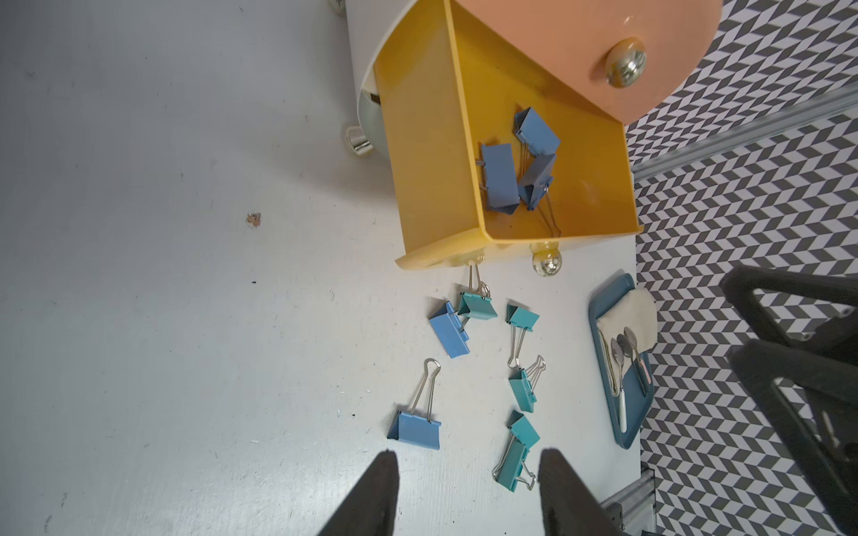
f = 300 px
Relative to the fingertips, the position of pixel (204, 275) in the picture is higher.
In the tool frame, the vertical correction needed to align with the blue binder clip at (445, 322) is 0.09 m down.
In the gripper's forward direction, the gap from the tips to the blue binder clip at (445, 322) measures 0.21 m.
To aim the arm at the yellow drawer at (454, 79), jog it 0.00 m to the right and 0.11 m up.
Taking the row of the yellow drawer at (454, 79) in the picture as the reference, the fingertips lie below it.
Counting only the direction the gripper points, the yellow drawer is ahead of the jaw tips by 0.11 m.
